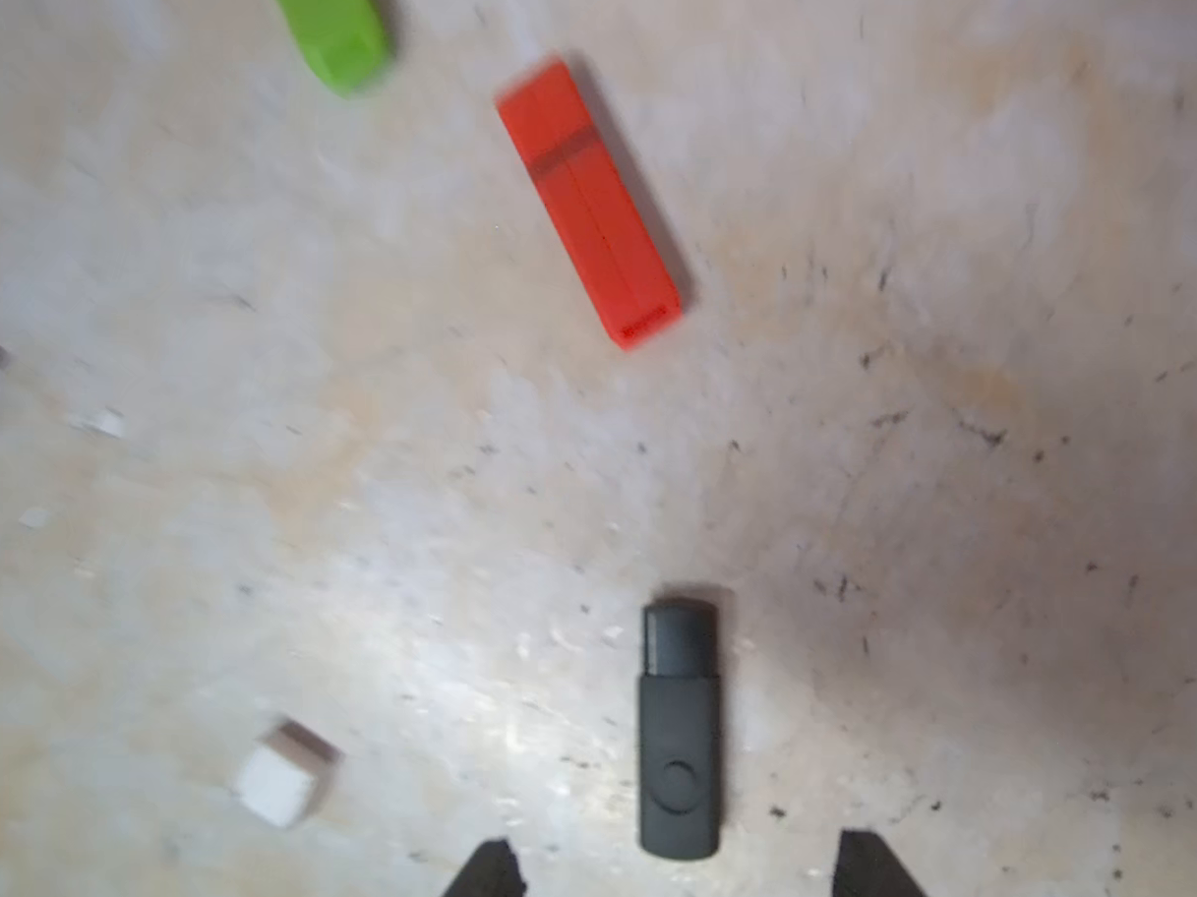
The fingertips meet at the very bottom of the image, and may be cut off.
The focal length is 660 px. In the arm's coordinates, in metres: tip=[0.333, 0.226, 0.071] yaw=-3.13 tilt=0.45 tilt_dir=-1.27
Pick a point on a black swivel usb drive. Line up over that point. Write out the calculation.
Black swivel usb drive: at (681, 730)
Spot straight below the gripper: (705, 753)
Offset right in the image ~ -0.006 m
Offset up in the image ~ 0.004 m
Image right, in the arm's axes = (cos(yaw), sin(yaw)) = (cos(-3.13), sin(-3.13)) = (-1.000, -0.012)
Image up, in the arm's axes = (-sin(yaw), cos(yaw)) = (0.012, -1.000)
Move = offset right * image right + offset up * image up = -0.006 * (-1.000, -0.012) + 0.004 * (0.012, -1.000) = (0.006, -0.004) m
New position = tip + move = (0.333, 0.226) + (0.006, -0.004) = (0.339, 0.222) m
Length of the move = sqrt(0.006**2 + (-0.004)**2) = 0.007 m
Lined up to begin with (within 0.02 m)? 0.007 < 0.02, so yes
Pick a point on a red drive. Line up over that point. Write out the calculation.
Red drive: at (587, 204)
Spot straight below the gripper: (705, 753)
Offset right in the image ~ -0.027 m
Offset up in the image ~ 0.110 m
Image right, in the arm's axes = (cos(yaw), sin(yaw)) = (cos(-3.13), sin(-3.13)) = (-1.000, -0.012)
Image up, in the arm's axes = (-sin(yaw), cos(yaw)) = (0.012, -1.000)
Move = offset right * image right + offset up * image up = -0.027 * (-1.000, -0.012) + 0.110 * (0.012, -1.000) = (0.028, -0.110) m
New position = tip + move = (0.333, 0.226) + (0.028, -0.110) = (0.361, 0.116) m
Length of the move = sqrt(0.028**2 + (-0.110)**2) = 0.114 m
Lined up to begin with (within 0.02 m)? 0.114 >= 0.02, so no
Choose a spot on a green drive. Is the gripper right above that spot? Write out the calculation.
Green drive: at (322, 7)
Spot straight below the gripper: (705, 753)
Offset right in the image ~ -0.085 m
Offset up in the image ~ 0.151 m
Image right, in the arm's axes = (cos(yaw), sin(yaw)) = (cos(-3.13), sin(-3.13)) = (-1.000, -0.012)
Image up, in the arm's axes = (-sin(yaw), cos(yaw)) = (0.012, -1.000)
Move = offset right * image right + offset up * image up = -0.085 * (-1.000, -0.012) + 0.151 * (0.012, -1.000) = (0.087, -0.150) m
New position = tip + move = (0.333, 0.226) + (0.087, -0.150) = (0.420, 0.076) m
Length of the move = sqrt(0.087**2 + (-0.150)**2) = 0.173 m
Lined up (within 0.02 m)? 0.173 >= 0.02, so no
